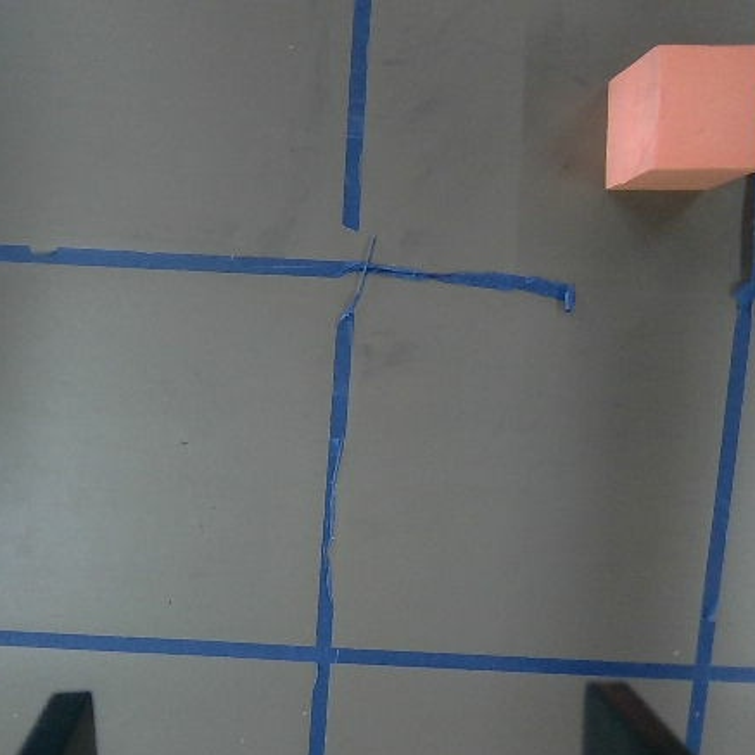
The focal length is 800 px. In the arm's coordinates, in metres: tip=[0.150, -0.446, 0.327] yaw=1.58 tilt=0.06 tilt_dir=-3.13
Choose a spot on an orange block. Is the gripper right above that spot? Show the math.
Orange block: pixel (688, 102)
Going straight down, the gripper lands at: (299, 487)
Offset right in the image ≈ 0.201 m
Offset up in the image ≈ 0.204 m
Image right, in the arm's axes = (cos(yaw), sin(yaw)) = (cos(1.58), sin(1.58)) = (-0.009, 1.000)
Image up, in the arm's axes = (-sin(yaw), cos(yaw)) = (-1.000, -0.009)
Move = offset right × image right + offset up × image up = 0.201 × (-0.009, 1.000) + 0.204 × (-1.000, -0.009) = (-0.206, 0.199) m
Goal = tip + move = (0.150, -0.446) + (-0.206, 0.199) = (-0.056, -0.247) m
Distance to move = √((-0.206)² + 0.199²) = 0.286 m
Lined up (within 0.02 m)? 0.286 ≥ 0.02, so no
